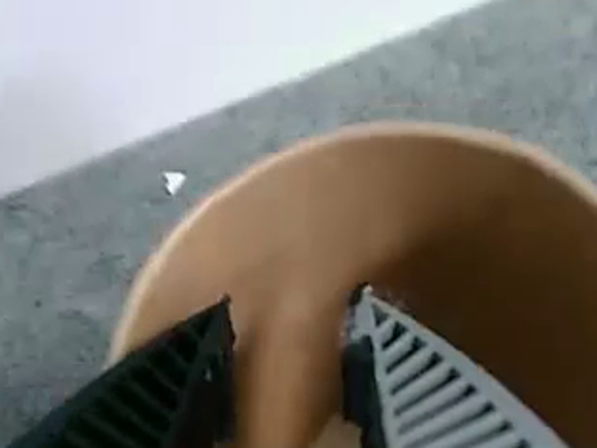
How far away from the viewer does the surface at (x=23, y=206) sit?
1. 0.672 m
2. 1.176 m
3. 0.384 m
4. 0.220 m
3
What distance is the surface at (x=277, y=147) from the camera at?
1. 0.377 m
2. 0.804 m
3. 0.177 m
1
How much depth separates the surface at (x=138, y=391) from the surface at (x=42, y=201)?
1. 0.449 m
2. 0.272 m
2
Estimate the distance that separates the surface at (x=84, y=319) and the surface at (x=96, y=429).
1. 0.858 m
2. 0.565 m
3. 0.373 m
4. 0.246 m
4
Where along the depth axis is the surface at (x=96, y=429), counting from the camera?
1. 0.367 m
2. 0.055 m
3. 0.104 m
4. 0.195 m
3
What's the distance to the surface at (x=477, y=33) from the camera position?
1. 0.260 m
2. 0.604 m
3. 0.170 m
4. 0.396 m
4
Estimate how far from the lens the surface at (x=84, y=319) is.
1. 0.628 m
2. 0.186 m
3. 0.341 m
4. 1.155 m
3
